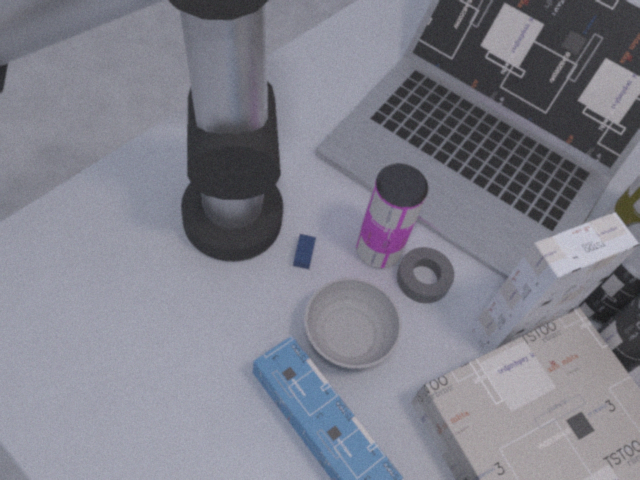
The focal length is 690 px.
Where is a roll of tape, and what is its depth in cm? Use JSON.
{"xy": [432, 263], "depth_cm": 77.9}
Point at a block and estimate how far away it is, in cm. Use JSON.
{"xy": [304, 251], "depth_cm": 76.9}
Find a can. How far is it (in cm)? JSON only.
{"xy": [391, 214], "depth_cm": 68.5}
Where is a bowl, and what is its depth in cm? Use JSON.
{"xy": [353, 323], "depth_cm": 74.1}
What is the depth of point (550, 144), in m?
0.890
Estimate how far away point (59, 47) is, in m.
1.818
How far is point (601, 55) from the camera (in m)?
0.839
